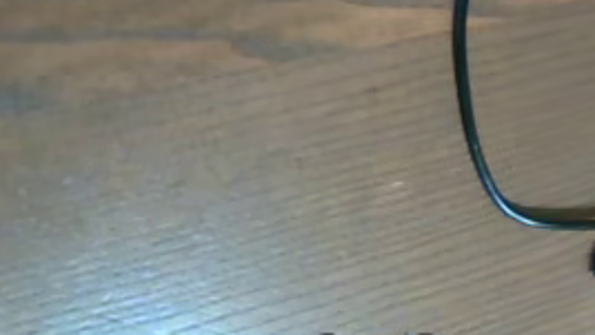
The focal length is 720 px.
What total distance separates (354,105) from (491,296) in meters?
0.09

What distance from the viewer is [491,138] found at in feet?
0.92

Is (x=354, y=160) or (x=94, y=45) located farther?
(x=354, y=160)

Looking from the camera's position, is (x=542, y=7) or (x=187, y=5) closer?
(x=187, y=5)

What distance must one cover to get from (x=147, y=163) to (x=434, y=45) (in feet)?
0.38

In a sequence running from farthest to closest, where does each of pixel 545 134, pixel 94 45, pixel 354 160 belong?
pixel 545 134, pixel 354 160, pixel 94 45

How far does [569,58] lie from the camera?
0.29 metres

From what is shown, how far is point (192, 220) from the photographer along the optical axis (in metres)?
0.25

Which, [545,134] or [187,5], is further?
[545,134]

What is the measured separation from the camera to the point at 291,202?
25.9 centimetres

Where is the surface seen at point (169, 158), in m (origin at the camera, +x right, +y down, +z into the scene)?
(-0.042, -0.003, 0.248)

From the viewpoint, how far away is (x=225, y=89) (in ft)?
0.83

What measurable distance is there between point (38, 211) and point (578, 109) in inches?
8.21

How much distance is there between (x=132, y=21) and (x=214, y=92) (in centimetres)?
3.5

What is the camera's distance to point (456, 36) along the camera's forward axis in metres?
0.27

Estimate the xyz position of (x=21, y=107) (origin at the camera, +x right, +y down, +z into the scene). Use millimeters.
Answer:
(-85, -19, 235)

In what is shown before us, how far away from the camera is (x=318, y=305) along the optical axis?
0.862ft

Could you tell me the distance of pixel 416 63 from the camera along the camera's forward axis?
271 millimetres

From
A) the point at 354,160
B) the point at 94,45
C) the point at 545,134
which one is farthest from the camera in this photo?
the point at 545,134

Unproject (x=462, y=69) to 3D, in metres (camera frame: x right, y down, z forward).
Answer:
(0.064, -0.038, 0.273)

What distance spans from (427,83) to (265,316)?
10.4 cm

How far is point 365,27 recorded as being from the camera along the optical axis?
0.868 feet

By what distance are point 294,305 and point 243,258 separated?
0.03m
